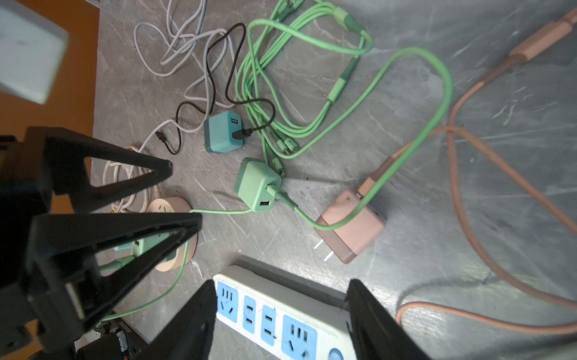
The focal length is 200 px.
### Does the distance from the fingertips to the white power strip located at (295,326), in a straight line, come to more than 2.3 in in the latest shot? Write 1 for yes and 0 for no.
1

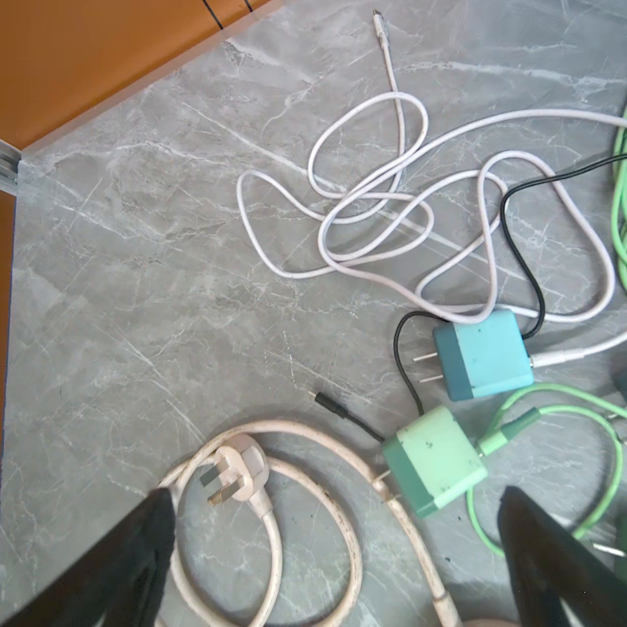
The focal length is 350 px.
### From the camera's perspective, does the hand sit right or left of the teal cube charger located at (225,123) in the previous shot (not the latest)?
Right

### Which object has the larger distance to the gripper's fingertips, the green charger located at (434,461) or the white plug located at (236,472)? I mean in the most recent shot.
The white plug

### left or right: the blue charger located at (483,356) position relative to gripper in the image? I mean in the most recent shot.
Right

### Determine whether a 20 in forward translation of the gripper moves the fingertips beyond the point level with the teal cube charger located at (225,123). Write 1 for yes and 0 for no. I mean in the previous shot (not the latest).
1

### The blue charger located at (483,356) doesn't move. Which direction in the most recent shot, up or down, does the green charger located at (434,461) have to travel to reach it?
Up

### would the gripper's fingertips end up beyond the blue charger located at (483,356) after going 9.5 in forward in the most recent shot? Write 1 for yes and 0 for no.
1

